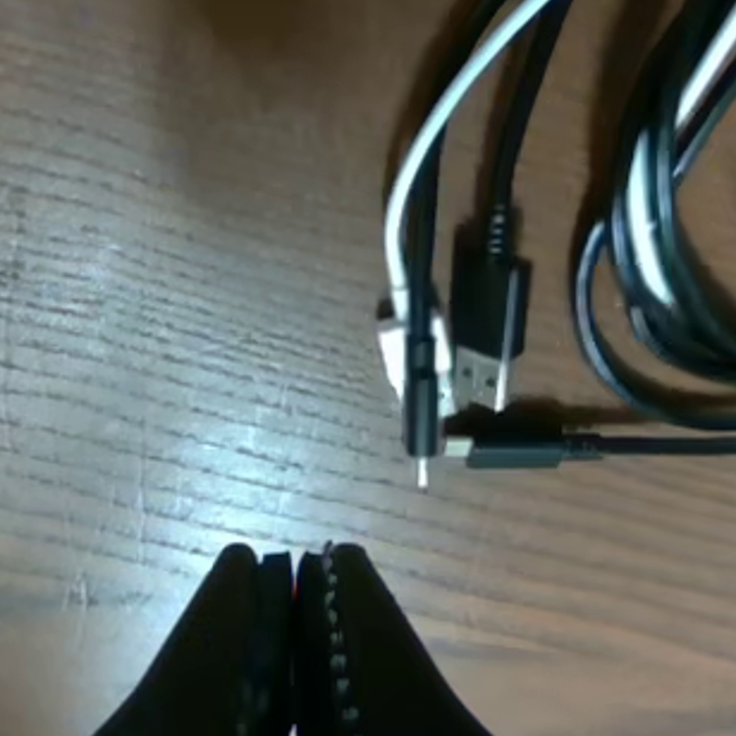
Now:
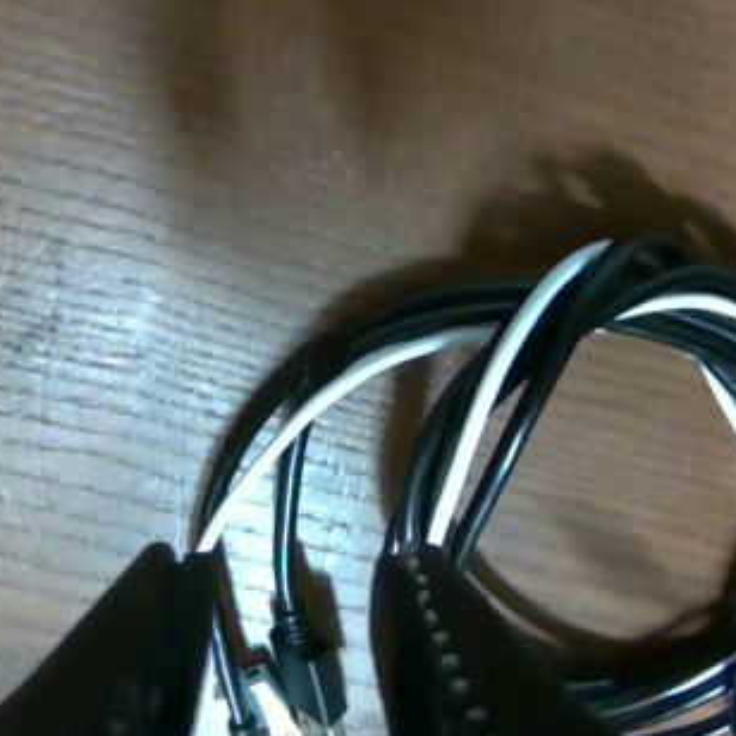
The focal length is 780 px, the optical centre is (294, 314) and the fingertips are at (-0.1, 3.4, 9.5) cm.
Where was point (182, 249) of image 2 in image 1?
[140, 199]
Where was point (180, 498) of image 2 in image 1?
[141, 439]
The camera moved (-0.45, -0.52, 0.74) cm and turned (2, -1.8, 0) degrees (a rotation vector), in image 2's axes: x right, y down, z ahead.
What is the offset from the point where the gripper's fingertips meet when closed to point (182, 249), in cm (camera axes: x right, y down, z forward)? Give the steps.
In image 1: (140, 199)
Lens distortion: small
Without the rotation = (140, 199) rotated by (-2, 1.8, 0) degrees = (166, 227)
Parallax in y = 227 - 249 = -22 px
Pixels from centre = 227 - 314 = -87 px
Depth = (focal length * move down - pixels from centre * move ahead) / parallax = (780 * (-0.52) - (-87) * 0.74) / (-22) = (-405.6 - (-64.38)) / (-22) = -341.22 / (-22) = 15.5 cm
Right of the camera = (x - centre x) * depth / focal length = (182 - 294) * 15.5 / 780 = -2.2 cm
Down from the camera = (y - centre y) * depth / focal length = (249 - 314) * 15.5 / 780 = -1.3 cm
Offset = (right, down, depth) - fingertips = (-2.2, -1.3, 15.5) - (-0.1, 3.4, 9.5) = (-2.1, -4.7, 6.0) cm
Would closing now pinch that exact spot? no
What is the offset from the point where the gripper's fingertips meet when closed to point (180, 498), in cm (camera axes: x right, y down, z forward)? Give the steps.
In image 1: (141, 439)
Lens distortion: small
Without the rotation = (141, 439) rotated by (-2, 1.8, 0) degrees = (165, 466)
Parallax in y = 466 - 498 = -32 px
Pixels from centre = 466 - 314 = 152 px
Depth = (focal length * move down - pixels from centre * move ahead) / parallax = (780 * (-0.52) - 152 * 0.74) / (-32) = (-405.6 - 112.48) / (-32) = -518.08 / (-32) = 16.2 cm
Right of the camera = (x - centre x) * depth / focal length = (180 - 294) * 16.2 / 780 = -2.4 cm
Down from the camera = (y - centre y) * depth / focal length = (498 - 314) * 16.2 / 780 = 3.8 cm
Offset = (right, down, depth) - fingertips = (-2.4, 3.8, 16.2) - (-0.1, 3.4, 9.5) = (-2.3, 0.4, 6.7) cm
Would closing now pinch that exact spot? no
